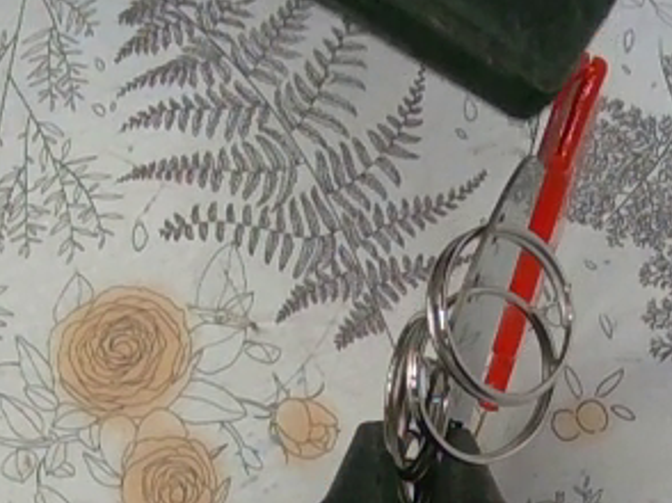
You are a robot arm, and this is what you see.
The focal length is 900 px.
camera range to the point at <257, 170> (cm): 28
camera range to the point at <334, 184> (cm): 28
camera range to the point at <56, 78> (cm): 30
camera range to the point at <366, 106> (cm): 29
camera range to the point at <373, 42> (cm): 30
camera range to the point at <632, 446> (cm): 24
